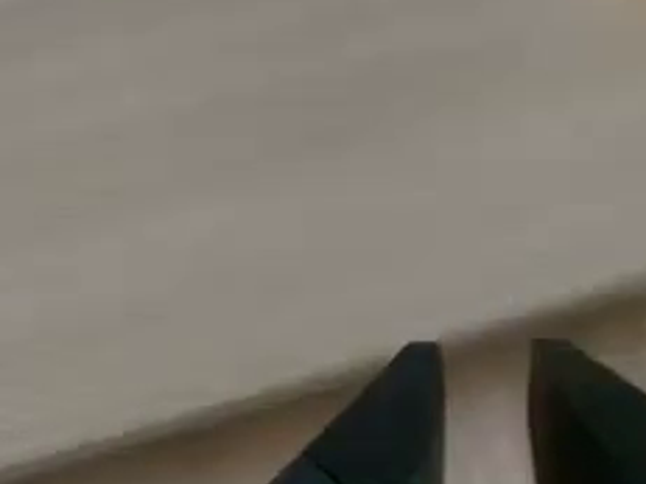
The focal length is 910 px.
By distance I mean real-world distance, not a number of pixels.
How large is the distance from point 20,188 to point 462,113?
0.123m

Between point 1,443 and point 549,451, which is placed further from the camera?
point 1,443

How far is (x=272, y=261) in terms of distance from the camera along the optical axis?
237 millimetres

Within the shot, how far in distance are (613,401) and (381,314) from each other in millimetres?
143

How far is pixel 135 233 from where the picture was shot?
24.5cm

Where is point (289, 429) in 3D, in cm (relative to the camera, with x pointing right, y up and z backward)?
(-0.9, -5.4, -26.5)

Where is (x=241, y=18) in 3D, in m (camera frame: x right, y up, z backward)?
(-0.023, 0.066, -0.269)

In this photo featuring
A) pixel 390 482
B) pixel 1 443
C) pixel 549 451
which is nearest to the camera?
pixel 390 482

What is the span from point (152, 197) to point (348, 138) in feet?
0.181

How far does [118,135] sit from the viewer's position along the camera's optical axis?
258 millimetres

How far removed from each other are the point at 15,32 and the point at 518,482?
197 millimetres

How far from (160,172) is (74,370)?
58 millimetres

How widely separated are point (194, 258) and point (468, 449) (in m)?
0.094

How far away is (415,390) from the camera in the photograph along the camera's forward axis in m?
0.089

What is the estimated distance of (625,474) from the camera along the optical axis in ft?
0.232

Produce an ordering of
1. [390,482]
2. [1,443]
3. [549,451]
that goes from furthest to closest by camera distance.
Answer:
[1,443]
[549,451]
[390,482]

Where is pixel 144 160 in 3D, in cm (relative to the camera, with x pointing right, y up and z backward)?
(-4.9, 2.2, -25.3)

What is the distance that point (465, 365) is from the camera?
0.265m

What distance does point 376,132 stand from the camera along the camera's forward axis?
24.8 centimetres

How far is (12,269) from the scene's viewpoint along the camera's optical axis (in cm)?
24.6

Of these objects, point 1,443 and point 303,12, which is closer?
point 1,443

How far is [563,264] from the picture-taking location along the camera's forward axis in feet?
0.741

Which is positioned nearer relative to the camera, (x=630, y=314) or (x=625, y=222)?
(x=625, y=222)
